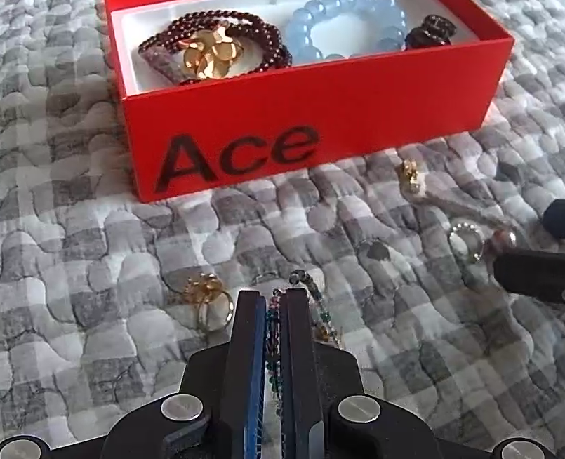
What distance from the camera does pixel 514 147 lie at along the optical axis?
254 millimetres

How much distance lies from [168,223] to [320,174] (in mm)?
72

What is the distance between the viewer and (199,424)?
0.260 ft

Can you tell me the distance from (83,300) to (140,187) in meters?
0.054

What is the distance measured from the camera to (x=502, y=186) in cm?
23.7

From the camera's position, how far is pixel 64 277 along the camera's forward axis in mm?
189

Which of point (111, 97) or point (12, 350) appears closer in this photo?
point (12, 350)

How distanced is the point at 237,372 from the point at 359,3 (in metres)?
0.223

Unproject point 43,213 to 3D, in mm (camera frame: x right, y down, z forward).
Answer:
(-103, -5, 207)

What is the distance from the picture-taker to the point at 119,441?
0.074 meters

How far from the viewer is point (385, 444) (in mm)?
74

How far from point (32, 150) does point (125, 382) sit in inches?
5.05

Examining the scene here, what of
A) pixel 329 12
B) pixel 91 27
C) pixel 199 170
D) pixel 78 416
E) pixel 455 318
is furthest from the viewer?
pixel 91 27

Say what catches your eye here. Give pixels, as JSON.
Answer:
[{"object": "blue bead bracelet", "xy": [345, 29]}, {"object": "gold ring", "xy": [212, 299]}]

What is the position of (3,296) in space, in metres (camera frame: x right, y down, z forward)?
(-0.108, 0.029, 0.181)

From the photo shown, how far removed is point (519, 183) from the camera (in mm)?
238

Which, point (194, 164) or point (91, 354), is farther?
point (194, 164)

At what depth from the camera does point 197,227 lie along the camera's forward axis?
210 millimetres
